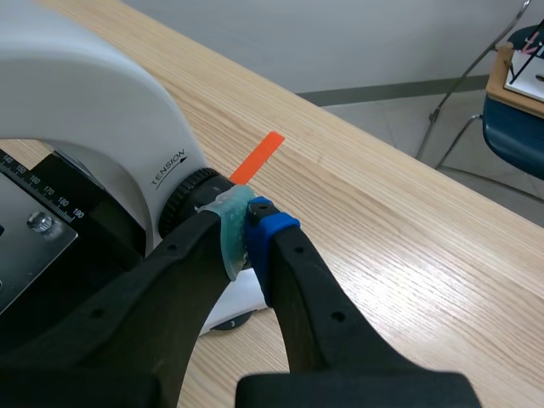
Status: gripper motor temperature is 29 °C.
**What's the depth of pixel <308, 252> in this frame in m? Format: JSON**
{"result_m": 0.091}

**Any idea how far the spot at <189, 200> is from pixel <265, 33> in m? Format: JSON**
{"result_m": 0.996}

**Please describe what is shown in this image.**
A black gripper with teal and blue fingertips is positioned at a dark knob on a white, curved device standing on a light wooden surface, with a chair in the background.

**pixel <365, 286> further than 0.16 metres from cam
Format: JSON**
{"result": true}

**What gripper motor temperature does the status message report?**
The reported gripper motor temperature is 29 °C.

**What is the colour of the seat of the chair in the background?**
Dark blue

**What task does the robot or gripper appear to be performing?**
Handling a tension knob

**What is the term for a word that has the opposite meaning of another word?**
An antonym

**Give me the range from the camera to the spot at <189, 200>. [m] Format: JSON**
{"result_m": 0.191}

